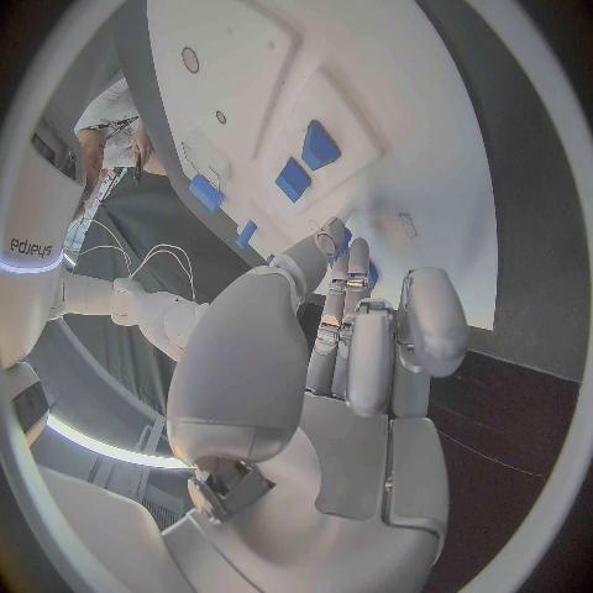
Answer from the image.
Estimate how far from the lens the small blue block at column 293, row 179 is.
I'd estimate 11.4 centimetres.
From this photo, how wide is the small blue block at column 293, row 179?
Just about 2.1 centimetres.
